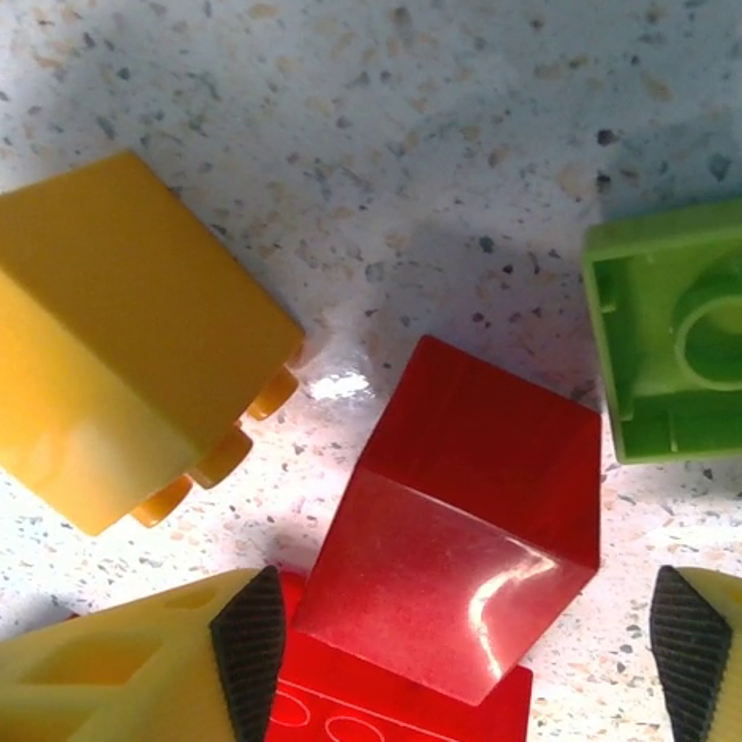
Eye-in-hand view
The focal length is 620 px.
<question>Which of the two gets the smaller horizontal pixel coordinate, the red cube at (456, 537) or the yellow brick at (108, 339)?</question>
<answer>the yellow brick</answer>
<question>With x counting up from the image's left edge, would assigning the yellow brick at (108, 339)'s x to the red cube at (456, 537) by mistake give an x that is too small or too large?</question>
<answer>too small</answer>
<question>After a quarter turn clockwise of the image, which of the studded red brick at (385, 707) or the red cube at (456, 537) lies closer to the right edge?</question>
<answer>the red cube</answer>
